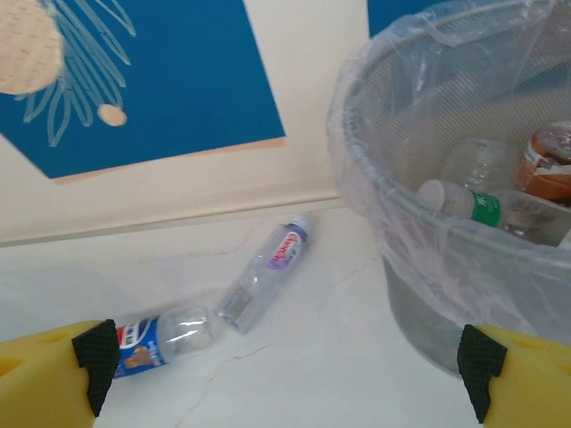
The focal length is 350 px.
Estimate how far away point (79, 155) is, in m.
0.54
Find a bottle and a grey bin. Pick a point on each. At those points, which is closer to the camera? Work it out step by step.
Bottle: at (252, 292), depth: about 46.6 cm
Grey bin: at (459, 70), depth: about 32.2 cm
Compare the depths: 32.2 < 46.6
Closer to the camera: grey bin
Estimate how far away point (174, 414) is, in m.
0.42
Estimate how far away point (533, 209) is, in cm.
29.5
